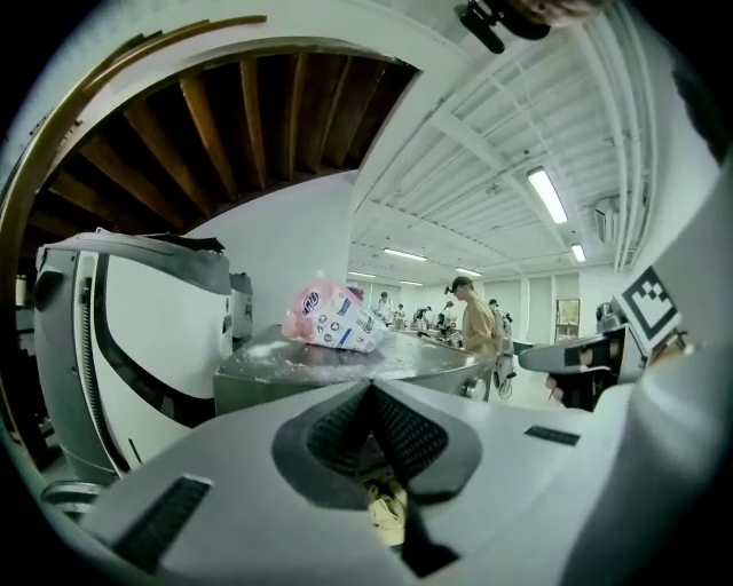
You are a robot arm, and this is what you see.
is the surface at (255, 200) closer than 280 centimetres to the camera Yes
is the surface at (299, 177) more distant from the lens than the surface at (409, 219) No
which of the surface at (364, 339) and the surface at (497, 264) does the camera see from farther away The surface at (497, 264)
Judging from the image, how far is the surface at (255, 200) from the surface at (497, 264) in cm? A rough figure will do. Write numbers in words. Five hundred thirty-five centimetres
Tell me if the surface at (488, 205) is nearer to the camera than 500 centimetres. Yes
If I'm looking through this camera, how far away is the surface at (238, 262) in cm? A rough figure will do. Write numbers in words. One hundred twenty-seven centimetres
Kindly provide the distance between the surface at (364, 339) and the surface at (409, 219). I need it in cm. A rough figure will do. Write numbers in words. Two hundred eighty-seven centimetres
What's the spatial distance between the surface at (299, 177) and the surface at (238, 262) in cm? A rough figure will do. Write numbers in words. Ninety-nine centimetres
